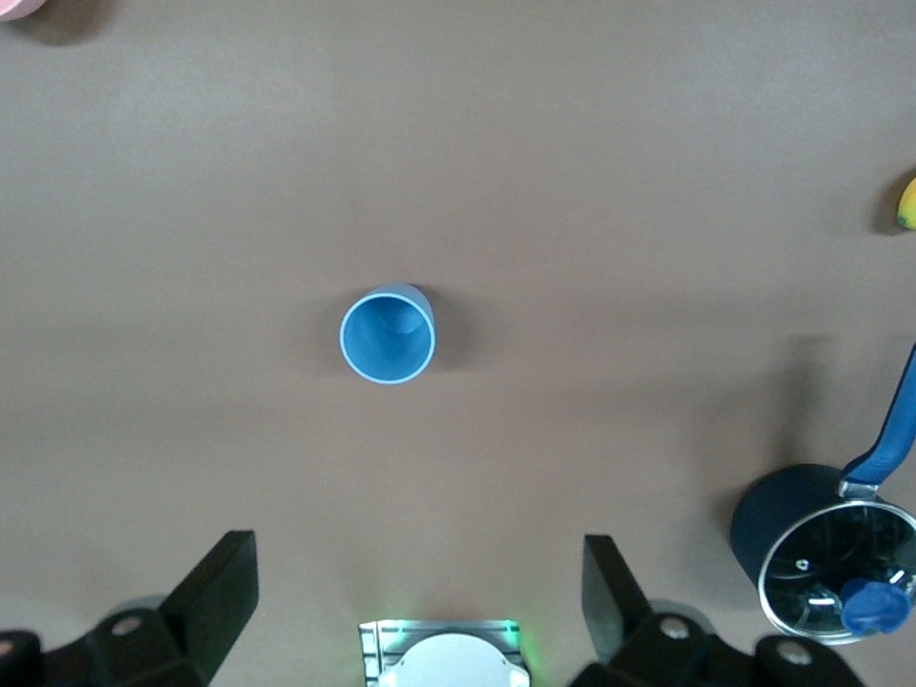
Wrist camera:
The gap from the gripper tips to the cup at pixel 390,325 is around 41 cm.
